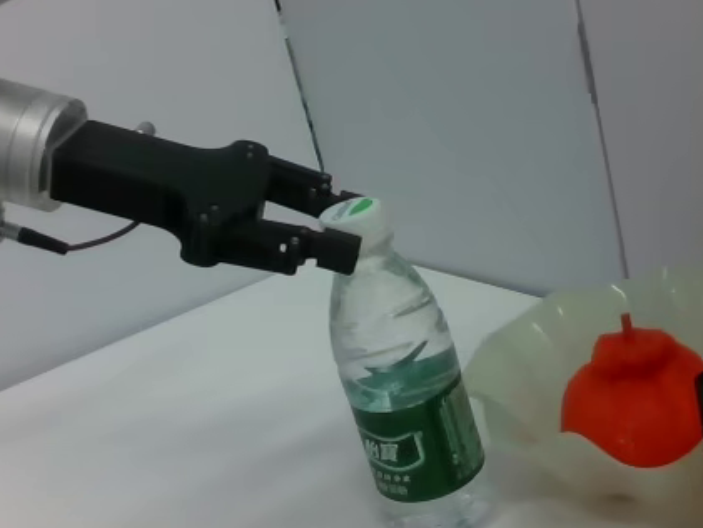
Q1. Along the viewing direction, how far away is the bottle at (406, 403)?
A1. ~19.5 inches.

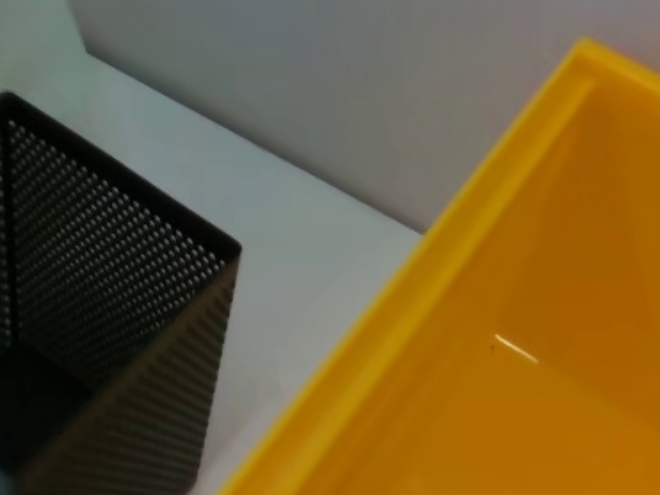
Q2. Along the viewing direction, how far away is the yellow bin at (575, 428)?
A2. ~14.0 inches.

